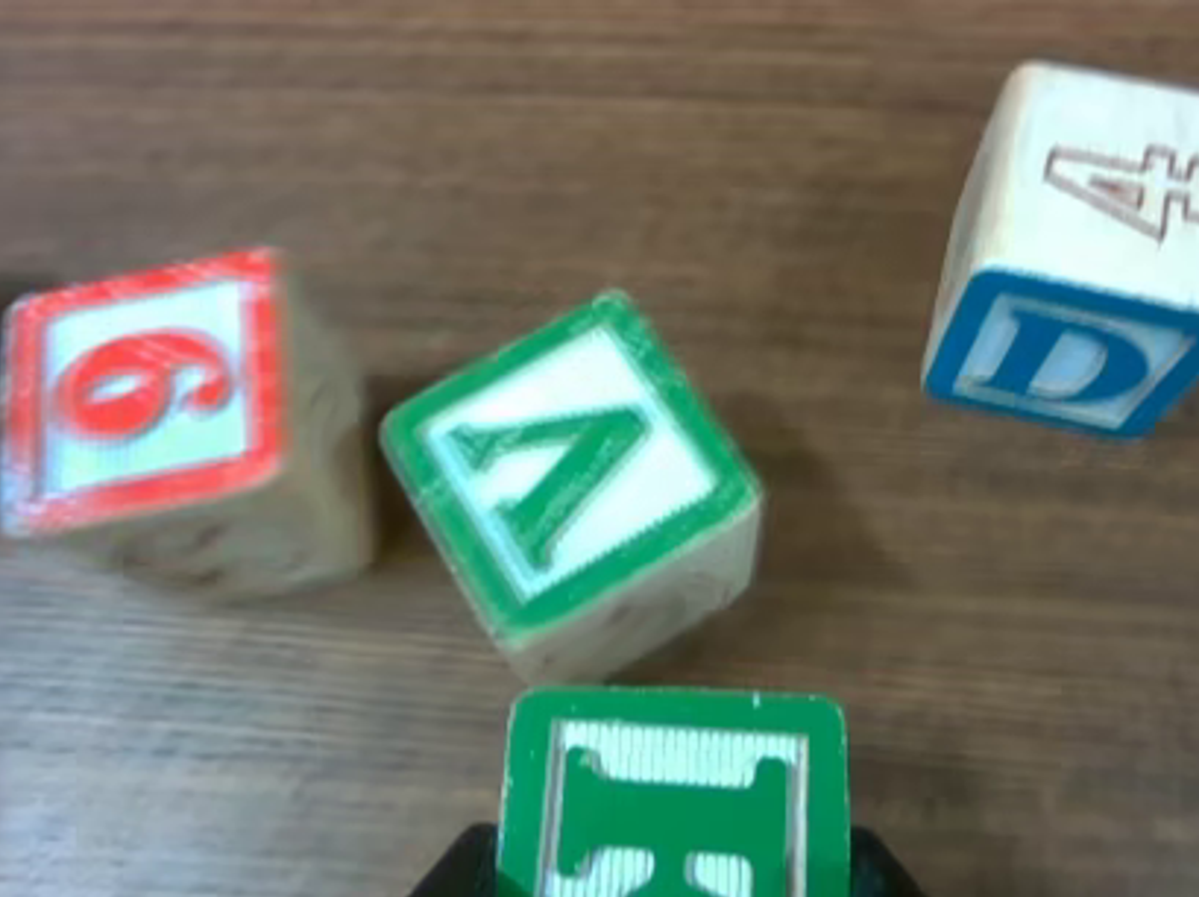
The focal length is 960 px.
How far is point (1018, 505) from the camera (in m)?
0.127
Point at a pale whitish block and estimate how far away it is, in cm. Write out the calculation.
Location: (1091, 306)
Edge pixels: (1069, 423), (1137, 81)
Span in pixels = √((1137 − 1069)² + (423 − 81)²) = 349 px
Real span ≈ 4.2 cm
Depth = focal length × real span / span in pixels = 960 × 4.2 / 349 = 11.6 cm
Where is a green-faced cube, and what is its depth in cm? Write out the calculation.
Location: (675, 787)
Edge pixels: (499, 872), (848, 872)
Span in pixels = 848 − 499 = 349 px
Real span ≈ 3.0 cm
Depth = focal length × real span / span in pixels = 960 × 3.0 / 349 = 8.3 cm
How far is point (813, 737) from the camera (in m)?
0.085
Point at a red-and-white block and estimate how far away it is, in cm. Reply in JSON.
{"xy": [180, 458], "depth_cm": 10.1}
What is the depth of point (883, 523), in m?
0.127
